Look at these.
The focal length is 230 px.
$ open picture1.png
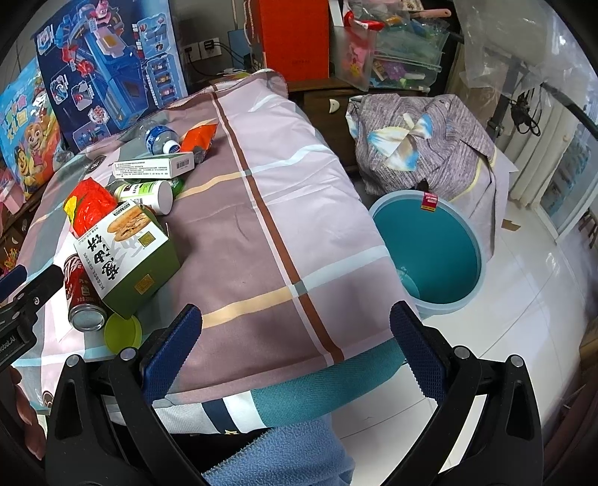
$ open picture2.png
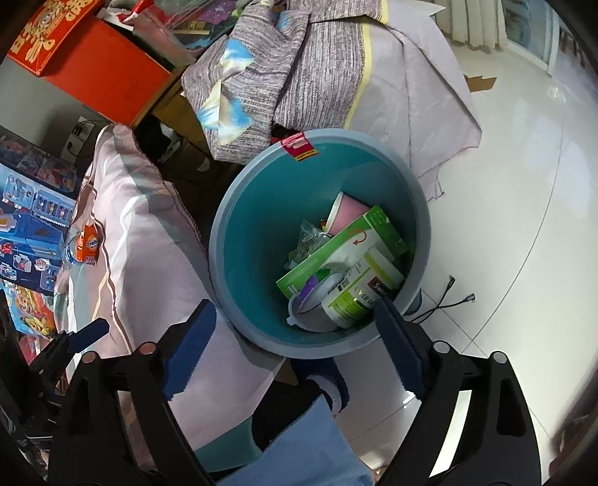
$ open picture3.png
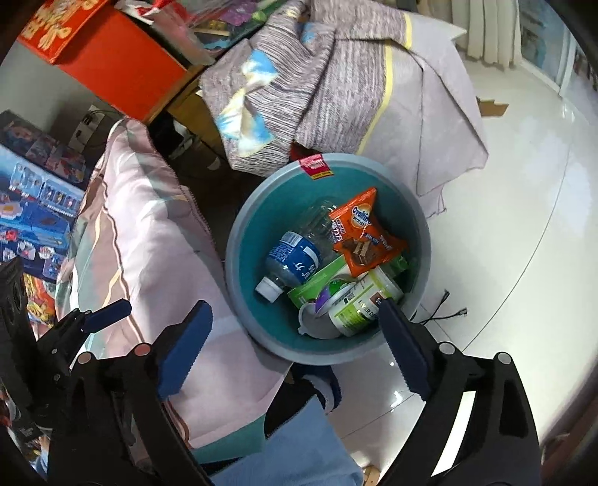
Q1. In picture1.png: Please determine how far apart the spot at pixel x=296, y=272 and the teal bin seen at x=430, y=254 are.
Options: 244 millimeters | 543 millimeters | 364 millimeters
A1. 364 millimeters

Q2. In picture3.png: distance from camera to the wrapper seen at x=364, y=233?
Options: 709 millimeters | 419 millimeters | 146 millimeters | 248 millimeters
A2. 248 millimeters

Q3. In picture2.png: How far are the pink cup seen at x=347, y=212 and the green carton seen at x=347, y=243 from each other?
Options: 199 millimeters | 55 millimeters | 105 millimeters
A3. 55 millimeters

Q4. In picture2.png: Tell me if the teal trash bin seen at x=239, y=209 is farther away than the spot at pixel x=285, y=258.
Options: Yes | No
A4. No

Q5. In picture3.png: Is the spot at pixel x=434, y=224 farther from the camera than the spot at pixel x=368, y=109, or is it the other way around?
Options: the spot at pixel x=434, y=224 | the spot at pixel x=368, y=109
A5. the spot at pixel x=434, y=224

